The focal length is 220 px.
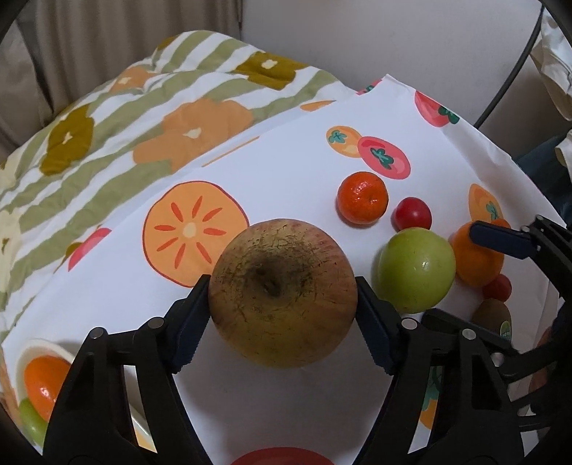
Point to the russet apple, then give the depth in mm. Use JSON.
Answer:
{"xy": [283, 292], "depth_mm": 86}

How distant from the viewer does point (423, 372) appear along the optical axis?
1.89 inches

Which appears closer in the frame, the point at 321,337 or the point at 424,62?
the point at 321,337

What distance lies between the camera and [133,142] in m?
0.416

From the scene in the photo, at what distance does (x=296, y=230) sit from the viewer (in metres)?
0.097

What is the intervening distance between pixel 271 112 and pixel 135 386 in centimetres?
55.2

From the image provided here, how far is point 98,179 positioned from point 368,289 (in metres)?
0.552

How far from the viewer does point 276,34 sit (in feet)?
2.427

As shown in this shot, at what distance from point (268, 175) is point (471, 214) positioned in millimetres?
228

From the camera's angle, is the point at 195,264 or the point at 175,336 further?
the point at 195,264

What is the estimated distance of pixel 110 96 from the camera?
40.8 centimetres

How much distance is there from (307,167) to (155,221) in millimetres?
136

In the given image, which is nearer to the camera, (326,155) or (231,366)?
(231,366)

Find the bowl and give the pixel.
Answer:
(48, 349)

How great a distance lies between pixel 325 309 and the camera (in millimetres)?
83

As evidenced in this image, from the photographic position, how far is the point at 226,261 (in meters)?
0.097

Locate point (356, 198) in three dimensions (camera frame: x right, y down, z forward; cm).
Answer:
(4.9, -2.3, 14.9)

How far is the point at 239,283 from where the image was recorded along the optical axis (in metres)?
0.089

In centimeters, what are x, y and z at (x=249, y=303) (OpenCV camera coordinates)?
(-1.4, 2.8, 8.5)
